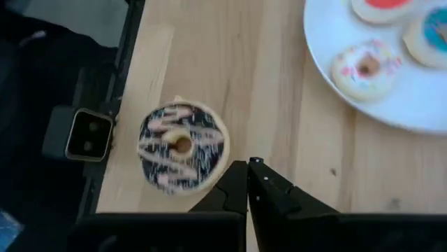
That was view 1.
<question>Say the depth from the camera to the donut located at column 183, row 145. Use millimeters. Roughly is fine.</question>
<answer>198 mm</answer>
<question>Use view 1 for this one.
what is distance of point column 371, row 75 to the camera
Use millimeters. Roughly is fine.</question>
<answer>184 mm</answer>
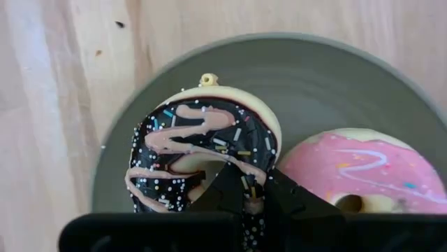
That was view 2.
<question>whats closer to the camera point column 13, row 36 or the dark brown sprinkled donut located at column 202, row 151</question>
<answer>the dark brown sprinkled donut located at column 202, row 151</answer>
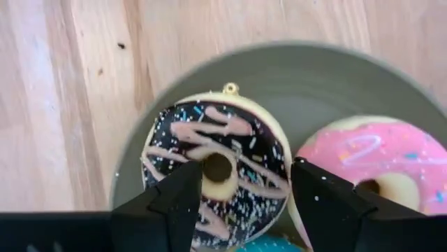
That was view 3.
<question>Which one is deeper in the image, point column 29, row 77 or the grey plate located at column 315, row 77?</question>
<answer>point column 29, row 77</answer>
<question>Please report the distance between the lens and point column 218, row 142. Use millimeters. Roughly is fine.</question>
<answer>114 mm</answer>
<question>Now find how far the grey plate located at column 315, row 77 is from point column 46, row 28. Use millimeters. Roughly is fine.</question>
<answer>186 mm</answer>
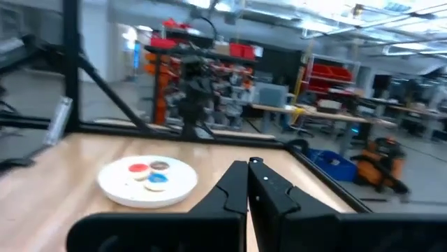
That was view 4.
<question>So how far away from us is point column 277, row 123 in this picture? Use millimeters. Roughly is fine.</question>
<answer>3702 mm</answer>
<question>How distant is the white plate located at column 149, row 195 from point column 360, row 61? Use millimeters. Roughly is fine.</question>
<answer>5840 mm</answer>
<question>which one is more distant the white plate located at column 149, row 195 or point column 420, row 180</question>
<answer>point column 420, row 180</answer>
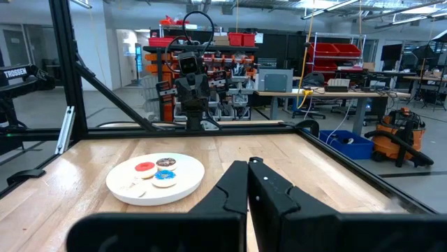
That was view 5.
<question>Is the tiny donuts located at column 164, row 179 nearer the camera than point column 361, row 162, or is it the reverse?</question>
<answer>the tiny donuts located at column 164, row 179</answer>
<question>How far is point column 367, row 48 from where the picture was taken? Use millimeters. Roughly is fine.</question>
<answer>5045 mm</answer>
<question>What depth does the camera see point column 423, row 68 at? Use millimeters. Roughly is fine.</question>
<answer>4062 mm</answer>
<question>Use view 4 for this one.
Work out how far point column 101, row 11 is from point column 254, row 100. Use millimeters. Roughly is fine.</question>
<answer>3932 mm</answer>
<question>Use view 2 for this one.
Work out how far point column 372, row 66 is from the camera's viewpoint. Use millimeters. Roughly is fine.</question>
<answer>125 mm</answer>
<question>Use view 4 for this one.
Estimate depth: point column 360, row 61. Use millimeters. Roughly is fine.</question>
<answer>5035 mm</answer>
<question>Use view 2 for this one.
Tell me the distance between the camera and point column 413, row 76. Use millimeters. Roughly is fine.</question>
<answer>123 mm</answer>
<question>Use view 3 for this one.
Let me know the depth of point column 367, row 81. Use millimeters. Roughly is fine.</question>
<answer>134 mm</answer>
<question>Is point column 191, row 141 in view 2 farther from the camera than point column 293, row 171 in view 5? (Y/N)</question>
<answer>N</answer>
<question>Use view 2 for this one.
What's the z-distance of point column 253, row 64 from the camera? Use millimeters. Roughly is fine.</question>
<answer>133 mm</answer>
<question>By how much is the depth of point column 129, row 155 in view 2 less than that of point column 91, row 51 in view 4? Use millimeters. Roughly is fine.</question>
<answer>4372 mm</answer>
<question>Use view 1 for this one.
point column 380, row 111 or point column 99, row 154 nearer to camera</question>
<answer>point column 380, row 111</answer>
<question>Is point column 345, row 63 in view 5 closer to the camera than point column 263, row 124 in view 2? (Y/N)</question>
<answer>N</answer>
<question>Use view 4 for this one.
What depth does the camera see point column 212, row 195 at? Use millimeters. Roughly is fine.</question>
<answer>67 mm</answer>
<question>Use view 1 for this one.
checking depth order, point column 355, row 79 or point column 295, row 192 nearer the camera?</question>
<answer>point column 295, row 192</answer>
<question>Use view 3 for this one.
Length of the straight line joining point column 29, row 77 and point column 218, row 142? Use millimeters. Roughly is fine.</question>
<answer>152 mm</answer>
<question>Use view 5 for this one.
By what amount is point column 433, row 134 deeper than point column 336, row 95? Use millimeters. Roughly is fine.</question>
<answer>937 mm</answer>
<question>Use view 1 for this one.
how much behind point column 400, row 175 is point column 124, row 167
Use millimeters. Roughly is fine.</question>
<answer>44 mm</answer>
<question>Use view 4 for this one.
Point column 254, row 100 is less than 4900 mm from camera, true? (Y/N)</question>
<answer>Y</answer>
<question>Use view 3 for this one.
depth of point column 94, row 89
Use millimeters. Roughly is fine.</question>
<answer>156 mm</answer>
